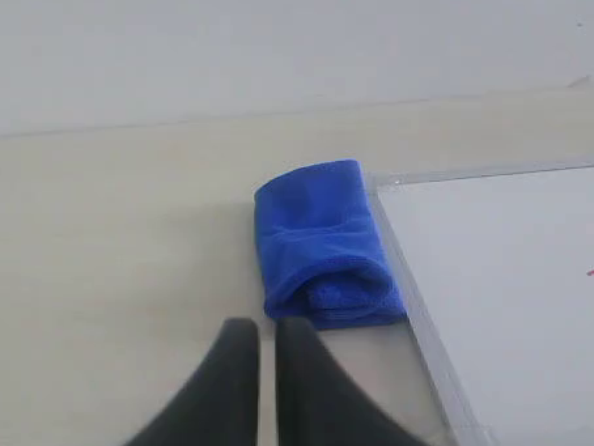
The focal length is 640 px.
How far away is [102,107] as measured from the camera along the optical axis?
26.23 inches

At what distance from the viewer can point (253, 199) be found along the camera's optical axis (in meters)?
0.540

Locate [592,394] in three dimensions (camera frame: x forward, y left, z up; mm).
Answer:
(359, -159, -92)

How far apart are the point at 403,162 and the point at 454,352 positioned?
240 millimetres

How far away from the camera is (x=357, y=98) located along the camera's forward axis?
0.691 meters

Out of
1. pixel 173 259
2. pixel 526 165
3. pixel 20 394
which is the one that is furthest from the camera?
pixel 526 165

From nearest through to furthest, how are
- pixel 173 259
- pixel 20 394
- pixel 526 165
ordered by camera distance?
pixel 20 394 < pixel 173 259 < pixel 526 165

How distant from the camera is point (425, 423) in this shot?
0.343 m

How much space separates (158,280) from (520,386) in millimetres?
242

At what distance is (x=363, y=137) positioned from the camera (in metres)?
0.634

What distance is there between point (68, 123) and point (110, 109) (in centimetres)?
4.8

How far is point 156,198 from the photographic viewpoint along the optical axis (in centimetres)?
54.7

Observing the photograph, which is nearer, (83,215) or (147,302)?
(147,302)

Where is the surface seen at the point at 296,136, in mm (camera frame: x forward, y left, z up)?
(642, 1, 86)

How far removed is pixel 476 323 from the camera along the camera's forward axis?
407mm

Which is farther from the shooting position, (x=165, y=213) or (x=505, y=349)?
(x=165, y=213)

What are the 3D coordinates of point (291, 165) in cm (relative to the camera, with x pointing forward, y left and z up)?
(58.9, 0.5, 5.3)

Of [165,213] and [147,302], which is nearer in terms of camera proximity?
[147,302]

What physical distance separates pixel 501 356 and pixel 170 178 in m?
0.323

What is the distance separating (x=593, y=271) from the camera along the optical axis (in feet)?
1.472

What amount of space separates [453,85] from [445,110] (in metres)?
0.032

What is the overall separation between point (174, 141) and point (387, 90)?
23.2 cm

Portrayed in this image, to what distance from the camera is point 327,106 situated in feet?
2.275
